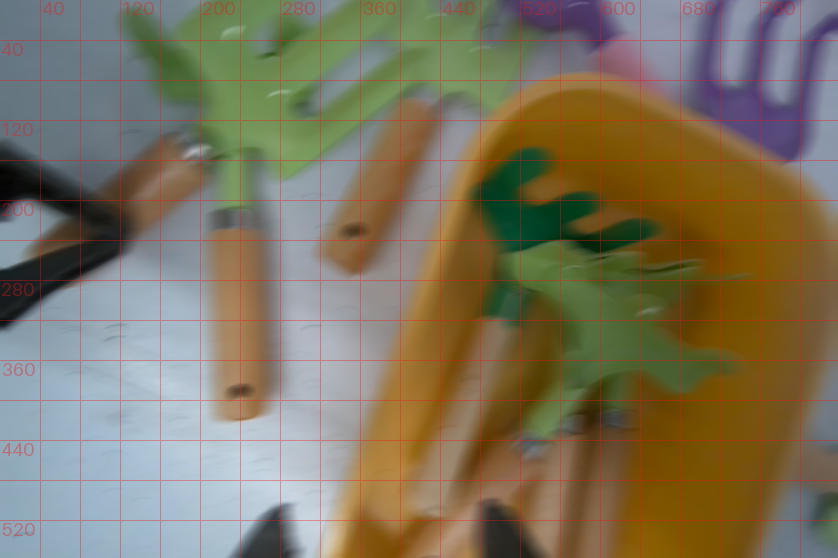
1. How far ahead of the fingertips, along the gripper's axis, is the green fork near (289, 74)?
around 14.0 centimetres
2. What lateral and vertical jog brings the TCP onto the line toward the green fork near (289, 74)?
left: 4.7 centimetres / up: 9.3 centimetres
